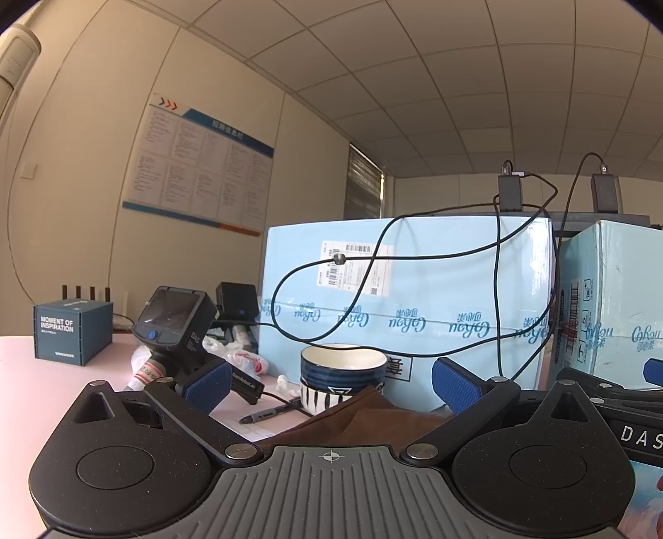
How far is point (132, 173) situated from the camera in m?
1.41

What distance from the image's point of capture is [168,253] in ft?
5.50

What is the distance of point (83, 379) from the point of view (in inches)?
12.93

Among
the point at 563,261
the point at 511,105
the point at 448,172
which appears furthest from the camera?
the point at 448,172

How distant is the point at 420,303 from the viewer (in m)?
0.39

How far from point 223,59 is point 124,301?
72.78 inches

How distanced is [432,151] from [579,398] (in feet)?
12.33

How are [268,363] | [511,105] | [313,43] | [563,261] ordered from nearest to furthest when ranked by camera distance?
[563,261] < [268,363] < [313,43] < [511,105]

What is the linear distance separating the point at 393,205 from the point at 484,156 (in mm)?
1495

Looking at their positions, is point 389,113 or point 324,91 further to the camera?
point 389,113

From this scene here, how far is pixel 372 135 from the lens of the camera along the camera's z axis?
3101 mm

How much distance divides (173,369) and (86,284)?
1.48m

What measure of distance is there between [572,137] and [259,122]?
9.906 feet

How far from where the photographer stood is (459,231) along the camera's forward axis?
365 millimetres

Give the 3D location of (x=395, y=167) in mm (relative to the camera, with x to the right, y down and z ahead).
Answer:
(841, -1583, 3905)

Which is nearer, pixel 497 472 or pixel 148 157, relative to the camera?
pixel 497 472

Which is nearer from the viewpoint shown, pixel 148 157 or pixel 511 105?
pixel 148 157

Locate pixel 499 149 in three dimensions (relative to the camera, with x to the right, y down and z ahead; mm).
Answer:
(1864, -1529, 2883)

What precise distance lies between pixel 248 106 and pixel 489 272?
7.716 feet

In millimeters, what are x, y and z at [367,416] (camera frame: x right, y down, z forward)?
(33, 130, 286)

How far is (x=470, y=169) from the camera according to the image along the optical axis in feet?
11.73

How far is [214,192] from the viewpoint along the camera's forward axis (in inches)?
75.50

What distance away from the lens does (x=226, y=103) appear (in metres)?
1.88
